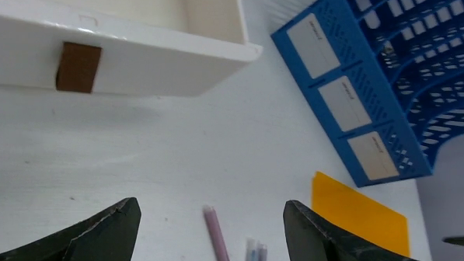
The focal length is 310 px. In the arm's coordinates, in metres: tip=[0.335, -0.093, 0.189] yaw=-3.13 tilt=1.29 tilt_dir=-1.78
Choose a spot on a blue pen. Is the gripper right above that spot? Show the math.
Blue pen: at (252, 255)
Going straight down, the gripper lands at: (103, 237)
Error right in the picture ≈ 0.184 m
Error up in the picture ≈ -0.010 m
Picture right, in the arm's axes = (cos(yaw), sin(yaw)) = (cos(-3.13), sin(-3.13)) = (-1.000, -0.012)
Picture up, in the arm's axes = (-sin(yaw), cos(yaw)) = (0.012, -1.000)
Move = error right × picture right + error up × picture up = 0.184 × (-1.000, -0.012) + (-0.010) × (0.012, -1.000) = (-0.184, 0.008) m
Target = tip + move = (0.335, -0.093) + (-0.184, 0.008) = (0.151, -0.085) m
Distance to move = √((-0.184)² + 0.008²) = 0.184 m
Lined up (within 0.02 m)? 0.184 ≥ 0.02, so no
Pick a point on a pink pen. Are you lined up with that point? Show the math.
Pink pen: at (208, 211)
Going straight down, the gripper lands at: (103, 237)
Error right in the picture ≈ 0.115 m
Error up in the picture ≈ 0.038 m
Picture right, in the arm's axes = (cos(yaw), sin(yaw)) = (cos(-3.13), sin(-3.13)) = (-1.000, -0.012)
Picture up, in the arm's axes = (-sin(yaw), cos(yaw)) = (0.012, -1.000)
Move = error right × picture right + error up × picture up = 0.115 × (-1.000, -0.012) + 0.038 × (0.012, -1.000) = (-0.115, -0.039) m
Target = tip + move = (0.335, -0.093) + (-0.115, -0.039) = (0.220, -0.132) m
Distance to move = √((-0.115)² + (-0.039)²) = 0.121 m
Lined up (within 0.02 m)? 0.121 ≥ 0.02, so no
